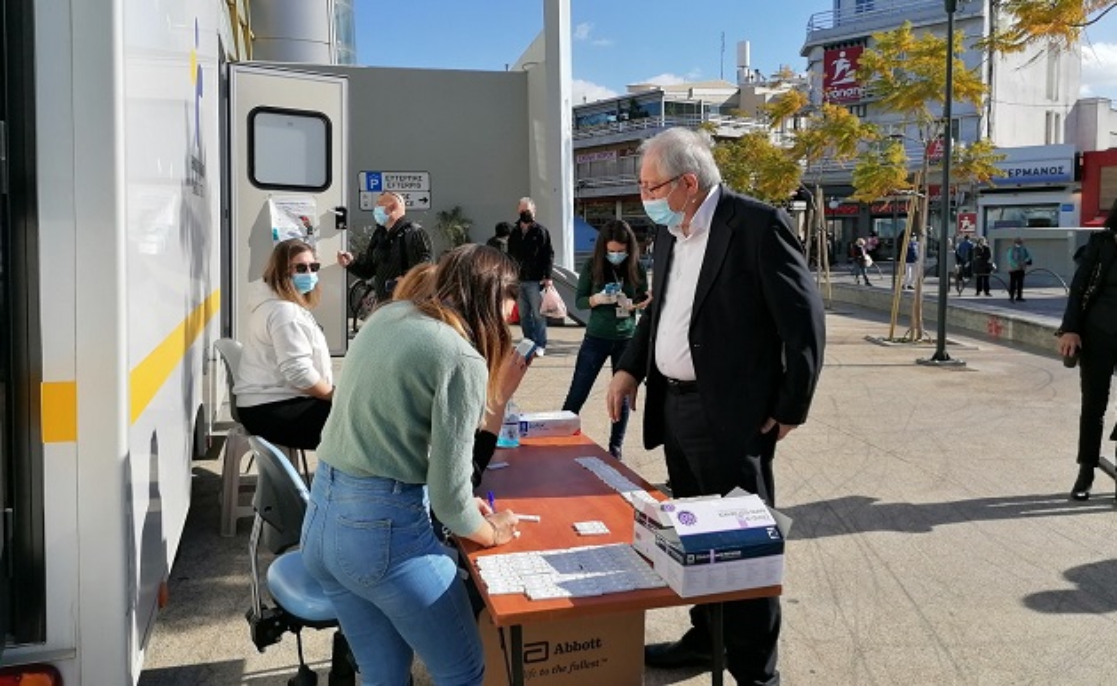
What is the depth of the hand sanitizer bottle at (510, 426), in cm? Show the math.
Opposite edges: (512, 399), (506, 448)
True span ~ 21.1 cm
Span in pixels = sqrt((512 - 506)**2 + (448 - 399)**2) = 49 px
Focal length ~ 960 px
Depth = focal length * true span / span in pixels = 960 * 21.1 / 49 = 413.4 cm
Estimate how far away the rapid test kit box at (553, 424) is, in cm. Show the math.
Opposite edges: (519, 425), (580, 422)
True span ~ 27.0 cm
Span in pixels = sqrt((580 - 519)**2 + (425 - 422)**2) = 61 px
Depth = focal length * true span / span in pixels = 960 * 27.0 / 61 = 424.9 cm
